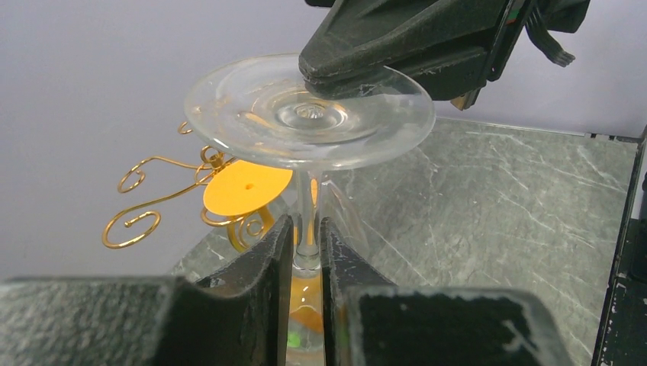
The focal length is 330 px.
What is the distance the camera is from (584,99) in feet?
2.227

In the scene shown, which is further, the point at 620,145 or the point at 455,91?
the point at 620,145

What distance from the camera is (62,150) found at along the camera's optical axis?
0.525 meters

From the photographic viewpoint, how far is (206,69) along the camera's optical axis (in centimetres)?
67.4

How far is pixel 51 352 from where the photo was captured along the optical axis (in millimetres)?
30

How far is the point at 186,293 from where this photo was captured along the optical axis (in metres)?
0.037

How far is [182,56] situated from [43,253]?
420mm

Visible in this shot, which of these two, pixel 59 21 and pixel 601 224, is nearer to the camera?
pixel 59 21

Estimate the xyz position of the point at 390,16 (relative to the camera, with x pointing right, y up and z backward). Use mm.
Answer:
(24, 59, -115)

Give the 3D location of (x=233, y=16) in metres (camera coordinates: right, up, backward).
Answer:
(-0.187, 0.355, -0.689)

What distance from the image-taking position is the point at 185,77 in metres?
0.646

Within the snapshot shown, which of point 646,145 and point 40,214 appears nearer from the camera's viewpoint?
point 40,214

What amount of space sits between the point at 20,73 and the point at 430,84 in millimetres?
595

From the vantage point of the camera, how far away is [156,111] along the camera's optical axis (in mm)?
621

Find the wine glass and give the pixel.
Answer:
(267, 114)

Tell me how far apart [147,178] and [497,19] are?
25.94 inches

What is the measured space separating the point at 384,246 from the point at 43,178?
578mm

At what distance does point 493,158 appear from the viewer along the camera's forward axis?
0.698 metres
